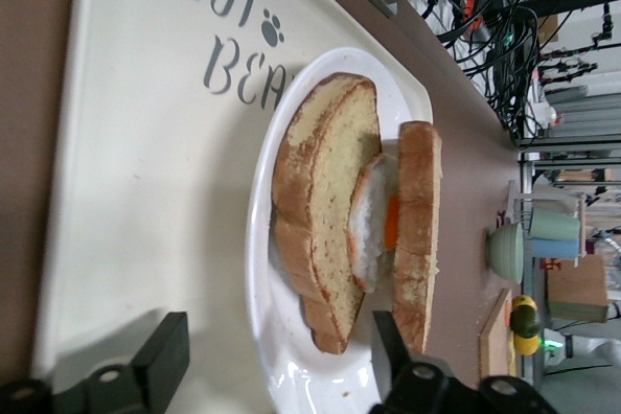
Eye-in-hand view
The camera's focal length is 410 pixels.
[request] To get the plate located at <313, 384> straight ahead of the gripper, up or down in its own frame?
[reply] down
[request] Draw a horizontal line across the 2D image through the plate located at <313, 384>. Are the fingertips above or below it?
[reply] above
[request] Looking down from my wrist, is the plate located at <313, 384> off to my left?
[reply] no
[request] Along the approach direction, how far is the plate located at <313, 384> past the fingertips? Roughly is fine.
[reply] about 4 centimeters
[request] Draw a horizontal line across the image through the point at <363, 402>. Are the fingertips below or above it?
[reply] above
